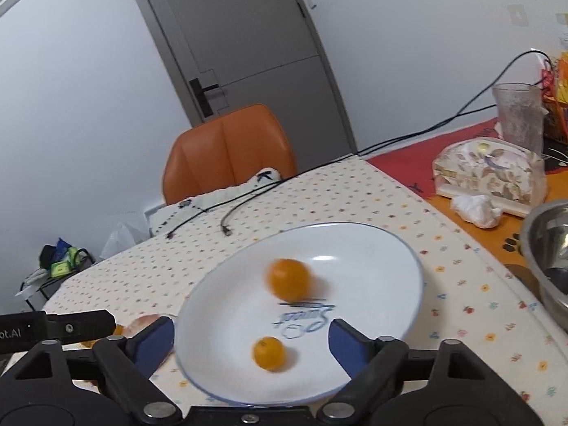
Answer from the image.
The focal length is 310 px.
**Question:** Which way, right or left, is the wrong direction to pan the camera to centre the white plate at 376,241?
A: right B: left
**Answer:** B

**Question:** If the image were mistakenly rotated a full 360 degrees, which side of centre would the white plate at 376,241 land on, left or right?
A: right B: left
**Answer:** A

